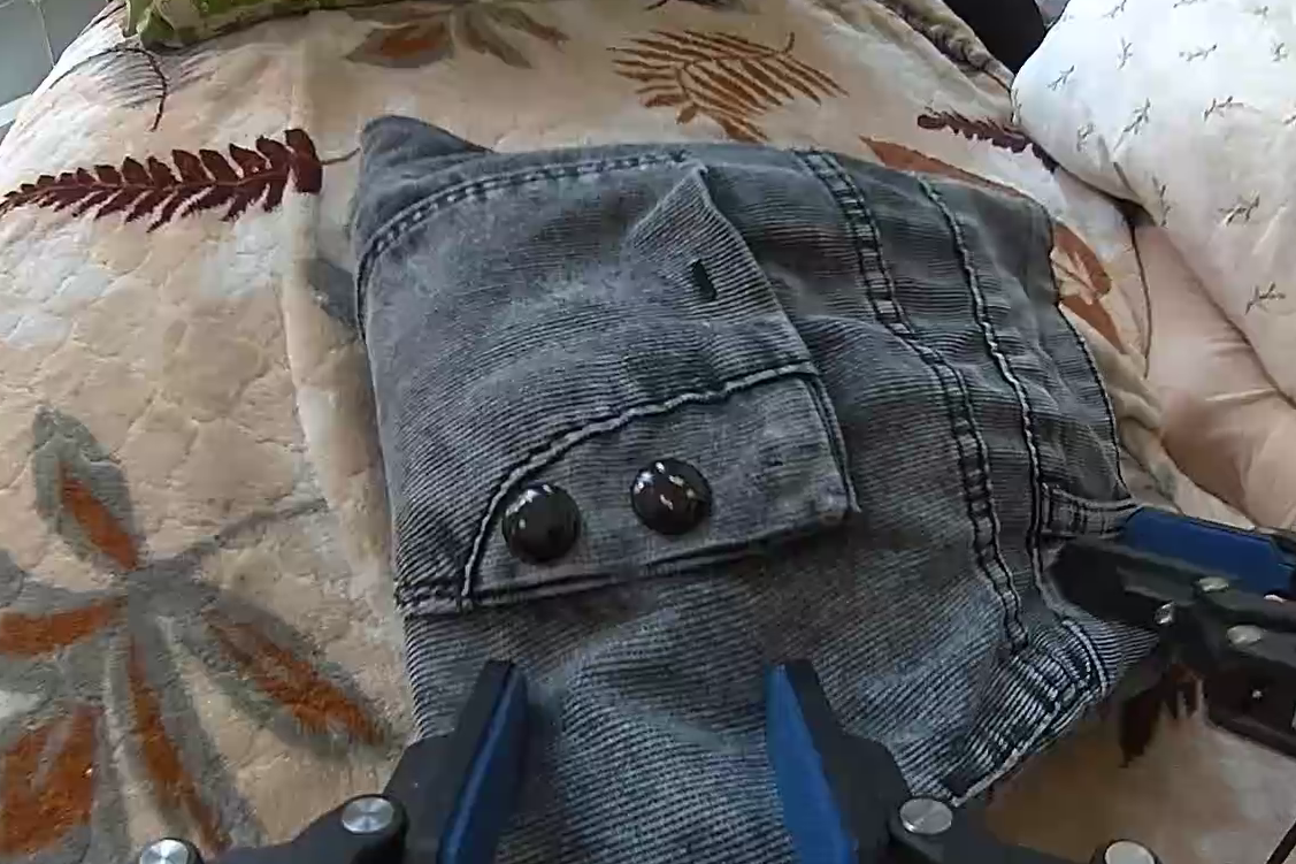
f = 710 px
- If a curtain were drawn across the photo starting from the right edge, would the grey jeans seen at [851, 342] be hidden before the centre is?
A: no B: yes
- B: yes
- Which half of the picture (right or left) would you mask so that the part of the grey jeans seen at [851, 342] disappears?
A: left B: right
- B: right
